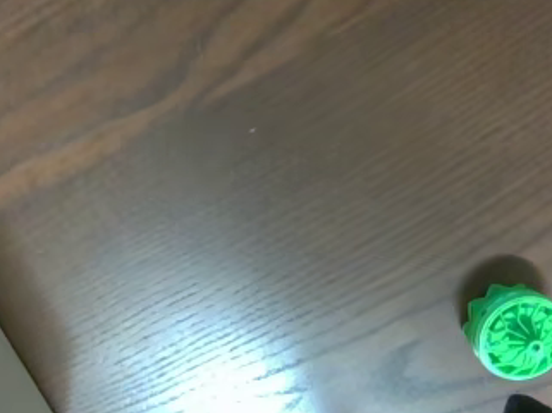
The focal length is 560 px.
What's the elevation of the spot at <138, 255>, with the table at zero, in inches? 0.0
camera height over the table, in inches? 12.3
